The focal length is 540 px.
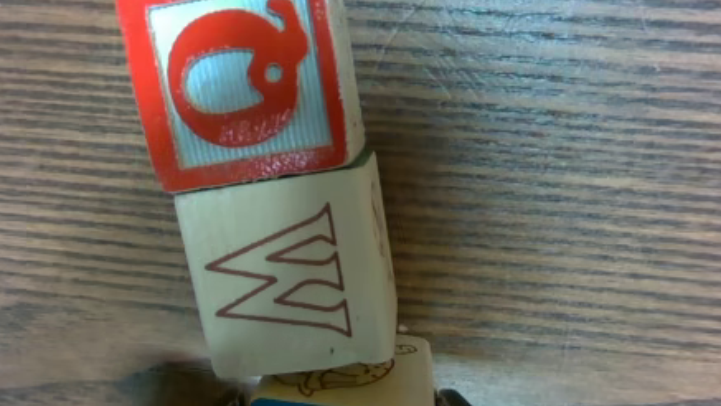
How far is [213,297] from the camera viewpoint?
0.266ft

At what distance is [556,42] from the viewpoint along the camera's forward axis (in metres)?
0.100

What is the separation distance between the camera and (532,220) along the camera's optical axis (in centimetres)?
10.6

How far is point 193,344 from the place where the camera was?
116mm

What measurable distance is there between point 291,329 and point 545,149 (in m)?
0.059

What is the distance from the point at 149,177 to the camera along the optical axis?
4.30 inches

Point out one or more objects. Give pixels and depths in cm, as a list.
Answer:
- whitish block [294, 264]: 7.9 cm

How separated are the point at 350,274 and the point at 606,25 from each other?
0.066 meters

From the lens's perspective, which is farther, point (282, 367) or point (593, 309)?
point (593, 309)

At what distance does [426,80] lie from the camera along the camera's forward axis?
0.337ft

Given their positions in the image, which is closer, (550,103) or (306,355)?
(306,355)

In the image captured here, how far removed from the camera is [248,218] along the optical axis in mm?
78

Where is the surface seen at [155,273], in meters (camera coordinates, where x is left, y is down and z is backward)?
(0.044, 0.015, -0.113)

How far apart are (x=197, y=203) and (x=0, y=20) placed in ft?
0.218

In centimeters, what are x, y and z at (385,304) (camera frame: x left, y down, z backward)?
(-0.4, 1.6, -8.1)

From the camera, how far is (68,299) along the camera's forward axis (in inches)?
4.55

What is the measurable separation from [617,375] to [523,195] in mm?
43
